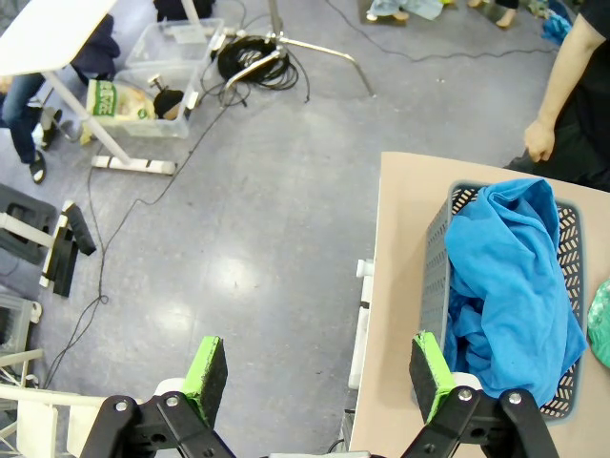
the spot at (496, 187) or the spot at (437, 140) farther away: spot at (437, 140)
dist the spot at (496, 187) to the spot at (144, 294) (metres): 1.41
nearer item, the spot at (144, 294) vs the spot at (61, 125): spot at (144, 294)
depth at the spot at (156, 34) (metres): 1.75
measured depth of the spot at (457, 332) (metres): 0.40
